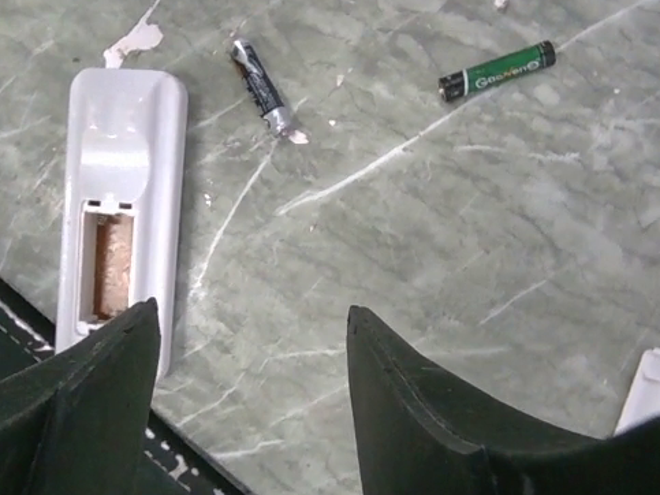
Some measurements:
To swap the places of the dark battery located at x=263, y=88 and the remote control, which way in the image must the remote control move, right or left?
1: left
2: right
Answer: 2
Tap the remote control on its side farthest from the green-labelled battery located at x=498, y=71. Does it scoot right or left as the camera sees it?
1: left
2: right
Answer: 2
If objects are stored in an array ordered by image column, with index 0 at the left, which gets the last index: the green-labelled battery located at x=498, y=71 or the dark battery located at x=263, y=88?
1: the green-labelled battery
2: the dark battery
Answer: 1
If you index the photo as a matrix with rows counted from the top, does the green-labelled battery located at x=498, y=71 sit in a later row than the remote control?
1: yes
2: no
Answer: 2
